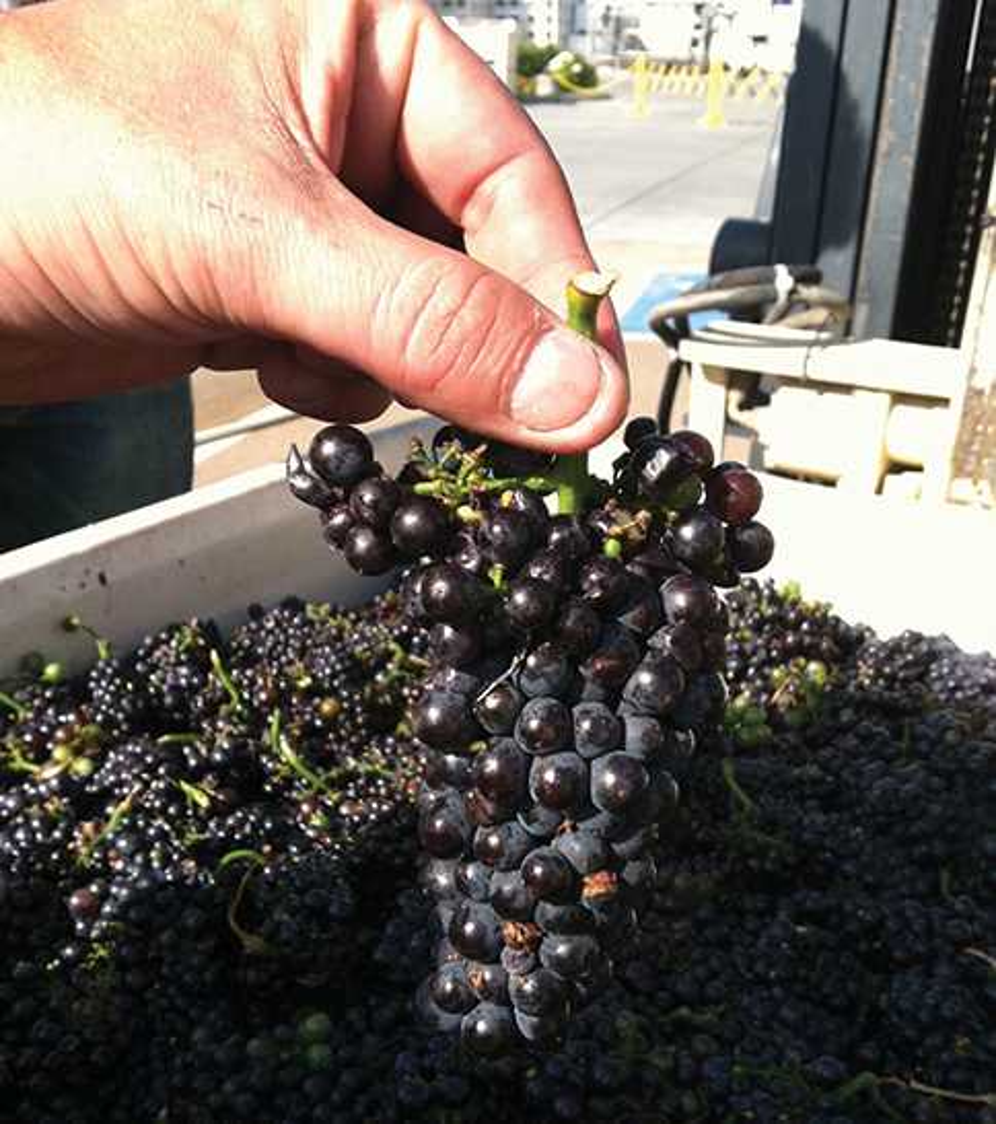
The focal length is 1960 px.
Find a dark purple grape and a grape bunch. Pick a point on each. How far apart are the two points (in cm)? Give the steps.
Dark purple grape: pixel (443, 721), depth ≈ 33.2 cm
Grape bunch: pixel (548, 690), depth ≈ 32.8 cm
Offset in the image plane ≈ 1.8 cm
Depth offset = 33.2 − 32.8 = 0.4 cm
Distance = √(offset in the image plane² + depth offset²) = √(1.8² + 0.4²) = 1.8 cm
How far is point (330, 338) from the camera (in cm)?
34.2
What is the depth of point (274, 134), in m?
0.34
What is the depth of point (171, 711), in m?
0.45
